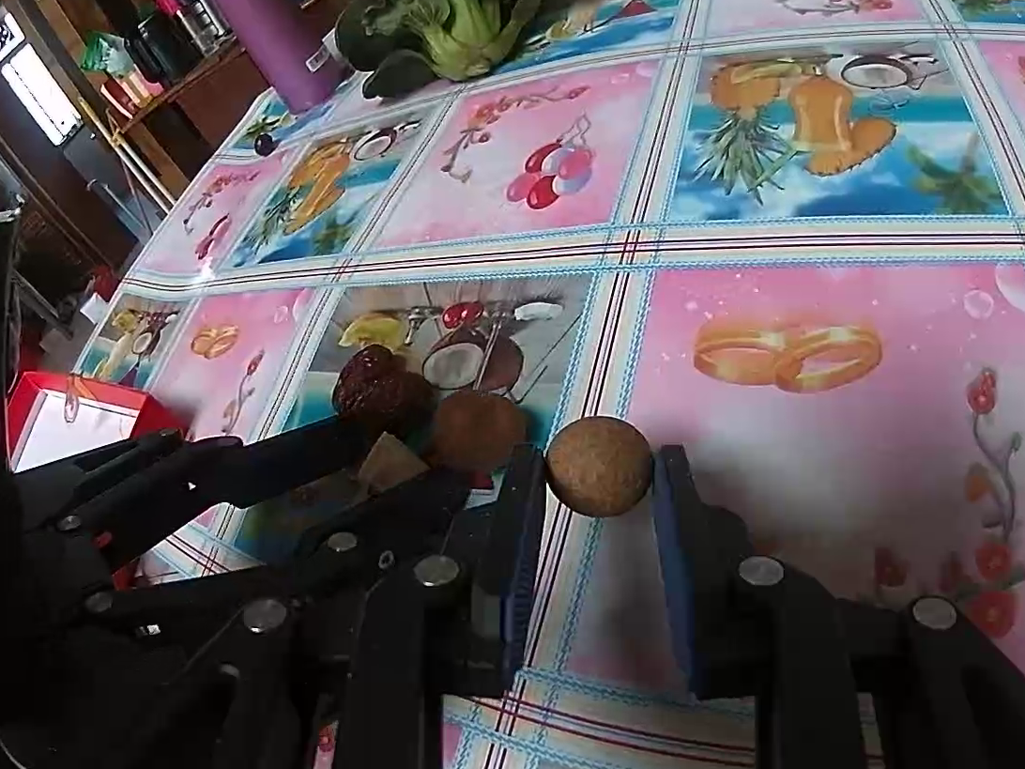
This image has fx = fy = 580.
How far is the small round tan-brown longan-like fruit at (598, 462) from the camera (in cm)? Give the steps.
Real size ≈ 2.2 cm
Edges: (598, 416), (598, 517)
Size in the image = 517 - 416 = 101 px
Distance from the camera = focal length * real size / size in the image = 580 * 2.2 / 101 = 12.6 cm
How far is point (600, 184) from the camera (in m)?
0.234
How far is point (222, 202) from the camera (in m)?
0.401
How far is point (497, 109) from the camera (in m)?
0.310
